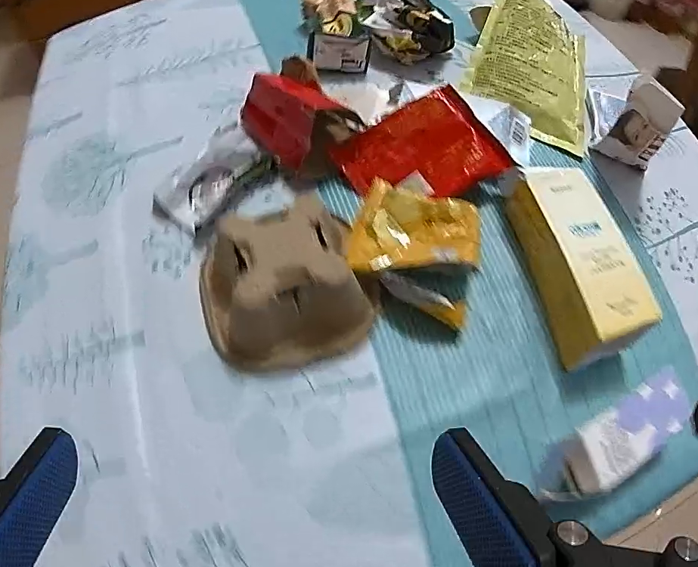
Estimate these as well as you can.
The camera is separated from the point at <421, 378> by 26 centimetres.
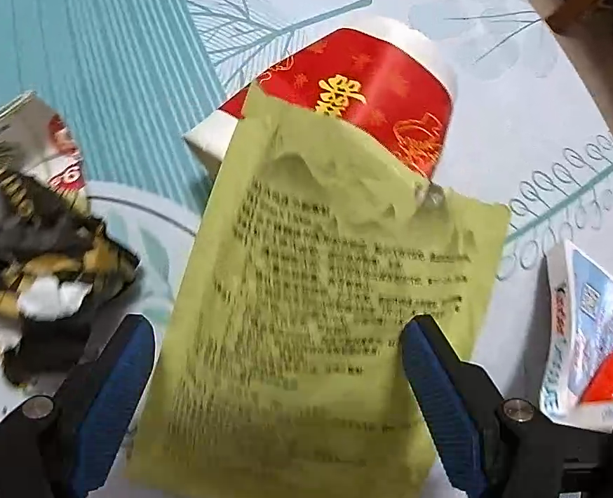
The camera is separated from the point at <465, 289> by 13 centimetres.
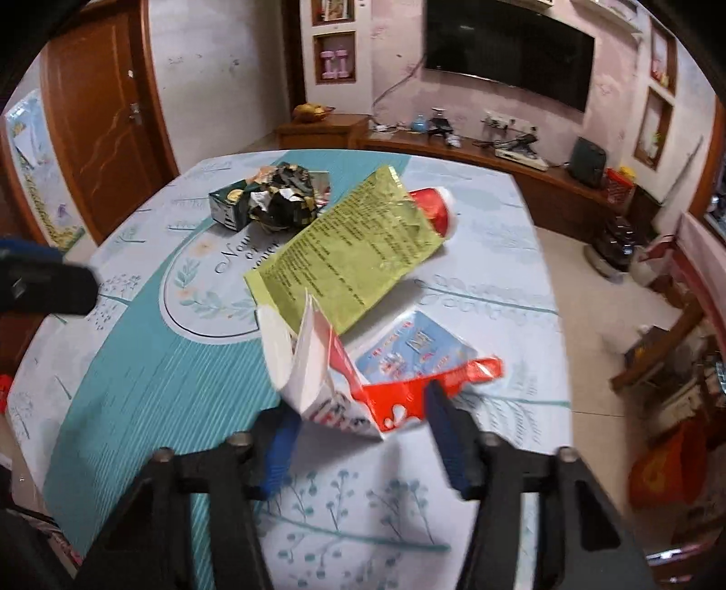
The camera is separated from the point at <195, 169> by 46 centimetres.
